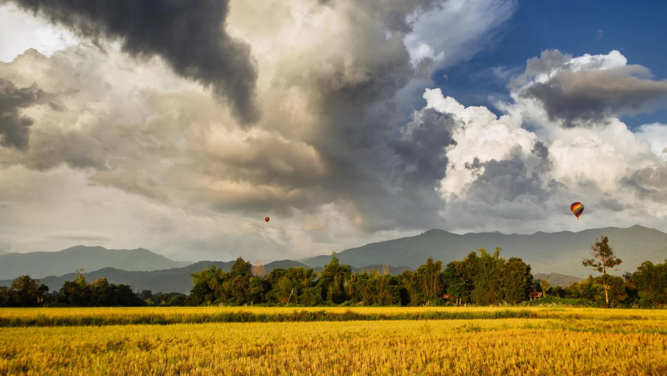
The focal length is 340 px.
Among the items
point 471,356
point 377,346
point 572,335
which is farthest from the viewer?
point 572,335

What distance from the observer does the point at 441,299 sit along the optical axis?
261ft

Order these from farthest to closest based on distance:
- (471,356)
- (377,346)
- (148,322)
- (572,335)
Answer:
(148,322) > (572,335) > (377,346) > (471,356)

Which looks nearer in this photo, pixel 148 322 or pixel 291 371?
pixel 291 371

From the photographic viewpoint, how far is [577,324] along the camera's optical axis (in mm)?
27938

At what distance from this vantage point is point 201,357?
1365 cm

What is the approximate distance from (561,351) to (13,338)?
2794 centimetres

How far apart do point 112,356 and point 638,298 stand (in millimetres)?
89222

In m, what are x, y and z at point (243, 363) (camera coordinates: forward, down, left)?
(12.48, 6.25, 3.22)

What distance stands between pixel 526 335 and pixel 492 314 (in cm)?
2364

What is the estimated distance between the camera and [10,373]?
10.9 metres

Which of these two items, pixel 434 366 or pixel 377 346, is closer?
pixel 434 366

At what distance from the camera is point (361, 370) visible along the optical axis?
1079cm

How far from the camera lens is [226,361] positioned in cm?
1267

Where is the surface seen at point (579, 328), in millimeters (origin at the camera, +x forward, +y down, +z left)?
(24232, 9928, -17428)

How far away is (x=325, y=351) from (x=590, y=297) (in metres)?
79.5

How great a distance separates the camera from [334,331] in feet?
78.2

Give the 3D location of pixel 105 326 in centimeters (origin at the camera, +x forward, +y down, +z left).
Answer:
(2825, 1116, 1844)

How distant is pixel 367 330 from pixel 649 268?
75.6 meters

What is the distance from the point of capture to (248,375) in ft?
34.8

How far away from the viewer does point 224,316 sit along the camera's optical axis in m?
37.0

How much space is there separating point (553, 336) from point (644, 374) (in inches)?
398

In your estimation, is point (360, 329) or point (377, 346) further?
point (360, 329)
